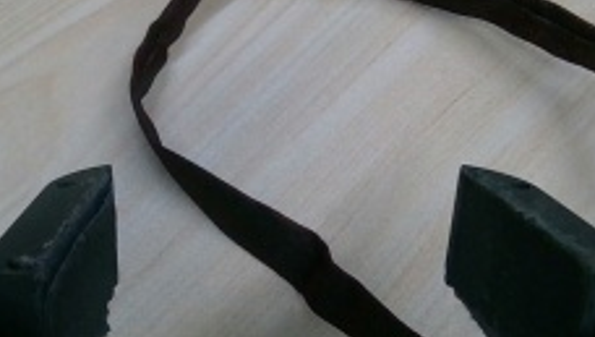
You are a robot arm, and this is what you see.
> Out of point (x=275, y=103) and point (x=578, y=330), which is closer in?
point (x=578, y=330)
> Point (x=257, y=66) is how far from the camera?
6.5 inches
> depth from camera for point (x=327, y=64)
6.6 inches
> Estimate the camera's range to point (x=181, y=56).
6.5 inches
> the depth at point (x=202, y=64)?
6.5 inches
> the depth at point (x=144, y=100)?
6.2 inches
